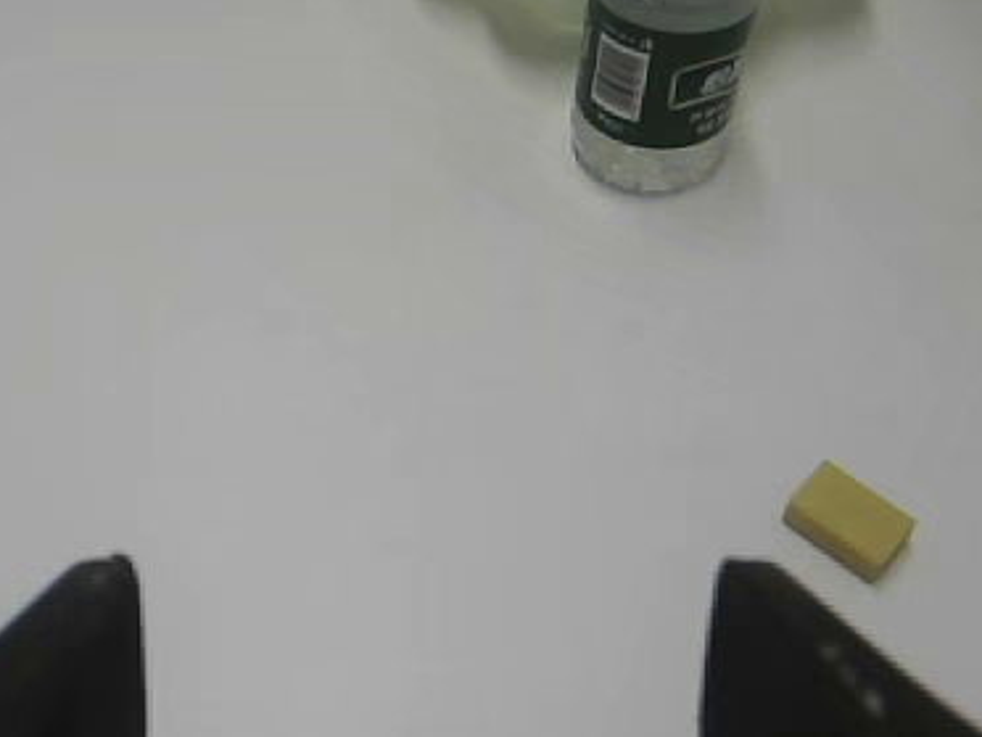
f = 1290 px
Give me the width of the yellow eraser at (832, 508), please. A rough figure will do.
2 cm
